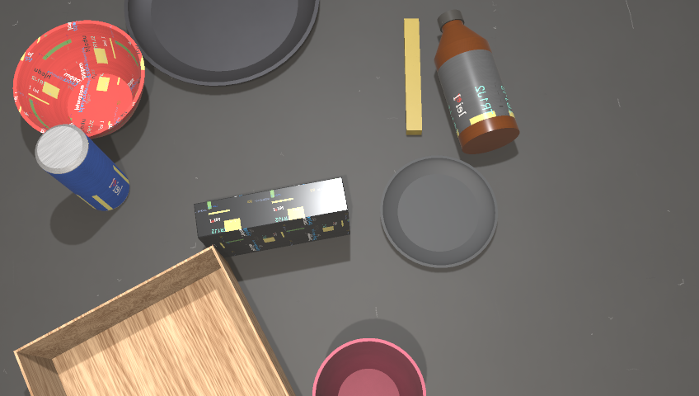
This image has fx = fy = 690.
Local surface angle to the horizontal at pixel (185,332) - 0°
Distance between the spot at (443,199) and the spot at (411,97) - 129 millimetres
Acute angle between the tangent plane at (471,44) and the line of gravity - 82°
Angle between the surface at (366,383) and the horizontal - 0°
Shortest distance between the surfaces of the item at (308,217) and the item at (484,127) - 145 millimetres
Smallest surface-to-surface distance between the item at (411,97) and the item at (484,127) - 19 millimetres
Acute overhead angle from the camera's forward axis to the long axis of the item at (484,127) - 10°
